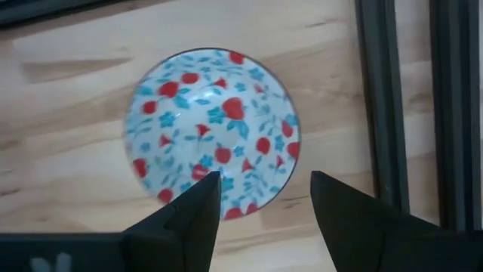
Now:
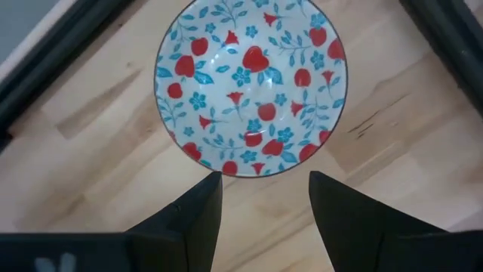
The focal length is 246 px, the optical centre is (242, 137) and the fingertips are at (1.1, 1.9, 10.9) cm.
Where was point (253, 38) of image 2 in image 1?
[239, 93]
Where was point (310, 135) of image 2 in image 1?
[243, 200]
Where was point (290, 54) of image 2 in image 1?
[263, 121]
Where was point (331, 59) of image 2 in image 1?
[287, 152]
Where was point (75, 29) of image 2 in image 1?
out of view
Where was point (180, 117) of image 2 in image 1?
[143, 132]
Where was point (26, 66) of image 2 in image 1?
out of view
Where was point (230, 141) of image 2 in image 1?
[179, 167]
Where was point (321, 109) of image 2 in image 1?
[262, 183]
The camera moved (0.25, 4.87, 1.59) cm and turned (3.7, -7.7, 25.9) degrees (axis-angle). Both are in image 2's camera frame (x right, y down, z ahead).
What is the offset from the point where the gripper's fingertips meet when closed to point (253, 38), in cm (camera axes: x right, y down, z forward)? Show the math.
Match in image 1: (239, 93)
Lens distortion: small
Corrected for the turn = (239, 93) rotated by (-3.7, 7.7, -25.9) degrees = (256, 107)
Disparity in y = 107 − 38 = 69 px
Pixels from centre = 107 − 137 = -30 px
Depth = (focal length × move down − pixels from centre × move ahead) ÷ disparity = (246 × 4.87 − (-30) × 1.59) ÷ 69 = (1198.02 − (-47.7)) ÷ 69 = 1245.72 ÷ 69 = 18.1 cm
Right of the camera = (x − centre x) × depth ÷ focal length = (253 − 242) × 18.1 ÷ 246 = 0.8 cm
Down from the camera = (y − centre y) × depth ÷ focal length = (38 − 137) × 18.1 ÷ 246 = -7.3 cm
From the fingertips = (right, down, depth) − fingertips = (0.8, -7.3, 18.1) − (1.1, 1.9, 10.9) = (-0.3, -9.2, 7.2) cm
Is that point where the fingertips would close? no
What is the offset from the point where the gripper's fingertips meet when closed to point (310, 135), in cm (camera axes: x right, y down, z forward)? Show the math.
Match in image 1: (243, 200)
Lens distortion: small
Corrected for the turn = (243, 200) rotated by (-3.7, 7.7, -25.9) degrees = (308, 203)
Disparity in y = 203 − 135 = 68 px
Pixels from centre = 203 − 137 = 66 px
Depth = (focal length × move down − pixels from centre × move ahead) ÷ disparity = (246 × 4.87 − 66 × 1.59) ÷ 68 = (1198.02 − 104.94) ÷ 68 = 1093.08 ÷ 68 = 16.1 cm
Right of the camera = (x − centre x) × depth ÷ focal length = (310 − 242) × 16.1 ÷ 246 = 4.5 cm
Down from the camera = (y − centre y) × depth ÷ focal length = (135 − 137) × 16.1 ÷ 246 = -0.1 cm
From the fingertips = (right, down, depth) − fingertips = (4.5, -0.1, 16.1) − (1.1, 1.9, 10.9) = (3.4, -2.0, 5.2) cm
Is that point where the fingertips would close? no
